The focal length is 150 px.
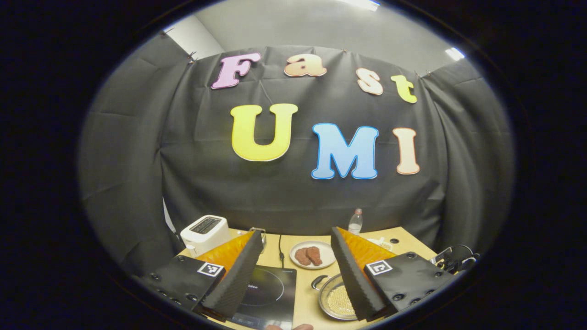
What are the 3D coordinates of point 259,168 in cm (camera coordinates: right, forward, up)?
(-15.7, 66.4, -1.0)

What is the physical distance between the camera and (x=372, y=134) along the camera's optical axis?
0.622 m

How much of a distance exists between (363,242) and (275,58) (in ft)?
3.207

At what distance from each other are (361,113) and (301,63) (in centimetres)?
47.7

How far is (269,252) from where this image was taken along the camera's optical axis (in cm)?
54.5

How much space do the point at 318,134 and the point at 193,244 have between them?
0.712 metres

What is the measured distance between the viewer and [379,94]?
24.76 inches

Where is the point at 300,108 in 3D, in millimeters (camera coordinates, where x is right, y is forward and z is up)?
(32, 633, 308)

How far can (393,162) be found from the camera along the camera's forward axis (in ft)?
2.082

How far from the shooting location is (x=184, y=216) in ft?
2.198

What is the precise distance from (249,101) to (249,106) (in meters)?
0.038

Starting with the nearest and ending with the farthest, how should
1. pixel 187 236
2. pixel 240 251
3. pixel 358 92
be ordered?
pixel 240 251 < pixel 187 236 < pixel 358 92

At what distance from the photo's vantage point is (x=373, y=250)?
8.7 cm

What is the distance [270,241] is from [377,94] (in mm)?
1064

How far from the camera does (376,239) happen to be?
57.8 cm

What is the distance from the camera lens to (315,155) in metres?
0.644

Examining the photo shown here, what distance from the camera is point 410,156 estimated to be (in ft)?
2.055

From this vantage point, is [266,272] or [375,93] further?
[375,93]

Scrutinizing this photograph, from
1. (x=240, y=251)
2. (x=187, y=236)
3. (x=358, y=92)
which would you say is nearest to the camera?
(x=240, y=251)

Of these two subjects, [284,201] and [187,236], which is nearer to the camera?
[187,236]

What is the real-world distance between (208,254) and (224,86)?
0.852 metres

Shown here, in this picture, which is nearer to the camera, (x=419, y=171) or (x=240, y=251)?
(x=240, y=251)

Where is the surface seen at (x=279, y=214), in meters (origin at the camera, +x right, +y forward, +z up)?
(-0.072, 0.703, -0.271)
